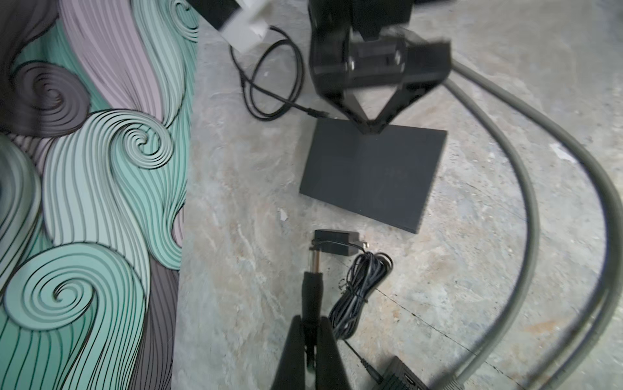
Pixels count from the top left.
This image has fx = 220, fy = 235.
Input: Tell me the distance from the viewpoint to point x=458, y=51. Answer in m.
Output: Point x=458, y=51 appears at a camera distance of 0.239 m.
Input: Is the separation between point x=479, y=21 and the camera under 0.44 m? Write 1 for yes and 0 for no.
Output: 1
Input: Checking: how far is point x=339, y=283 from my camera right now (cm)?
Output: Measured from the camera, point x=339, y=283 is 29.6 cm away.
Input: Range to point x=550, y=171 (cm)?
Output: Point x=550, y=171 appears at a camera distance of 19.4 cm.
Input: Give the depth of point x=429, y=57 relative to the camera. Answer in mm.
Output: The distance from the camera to point x=429, y=57 is 104 mm.
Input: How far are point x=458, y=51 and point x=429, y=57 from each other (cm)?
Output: The real-world distance between point x=458, y=51 and point x=429, y=57 is approximately 19.4 cm.
